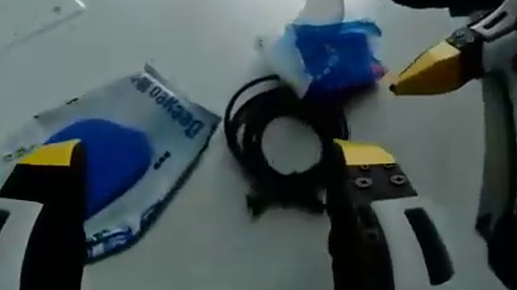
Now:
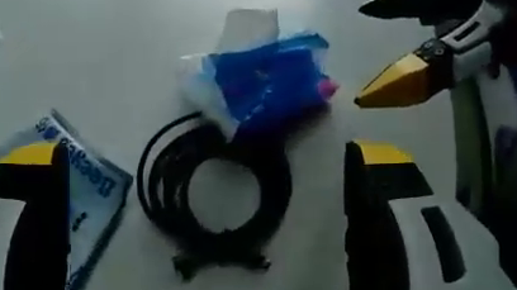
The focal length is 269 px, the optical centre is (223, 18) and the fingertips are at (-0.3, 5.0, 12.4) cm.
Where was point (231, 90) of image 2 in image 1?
[307, 54]
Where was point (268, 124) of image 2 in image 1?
[332, 89]
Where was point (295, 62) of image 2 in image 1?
[354, 43]
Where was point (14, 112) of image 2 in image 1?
[102, 65]
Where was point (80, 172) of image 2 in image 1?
[171, 116]
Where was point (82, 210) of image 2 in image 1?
[166, 150]
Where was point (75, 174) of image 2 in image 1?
[165, 118]
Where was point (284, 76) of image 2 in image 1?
[345, 53]
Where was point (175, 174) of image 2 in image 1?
[253, 123]
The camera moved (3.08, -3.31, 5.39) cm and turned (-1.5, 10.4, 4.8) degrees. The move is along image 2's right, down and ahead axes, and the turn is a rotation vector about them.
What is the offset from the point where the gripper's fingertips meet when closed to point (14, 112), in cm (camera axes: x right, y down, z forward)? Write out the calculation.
Same point in image 1: (102, 65)
Lens distortion: too large to triangulate
Depth ≈ 20.4 cm
Right of the camera ≈ -21.7 cm
Down from the camera ≈ 9.7 cm
From the fingertips = (right, down, depth) − fingertips = (-21.7, 9.7, 20.4) − (-0.3, 5.0, 12.4) = (-21.4, 4.7, 8.0) cm
Would closing now pinch that exact spot? no
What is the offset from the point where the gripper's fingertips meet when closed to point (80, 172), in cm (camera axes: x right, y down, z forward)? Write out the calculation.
Same point in image 1: (171, 116)
Lens distortion: too large to triangulate
Depth ≈ 16.6 cm
Right of the camera ≈ -11.4 cm
Down from the camera ≈ 12.3 cm
From the fingertips = (right, down, depth) − fingertips = (-11.4, 12.3, 16.6) − (-0.3, 5.0, 12.4) = (-11.1, 7.3, 4.2) cm
Would closing now pinch that exact spot? no
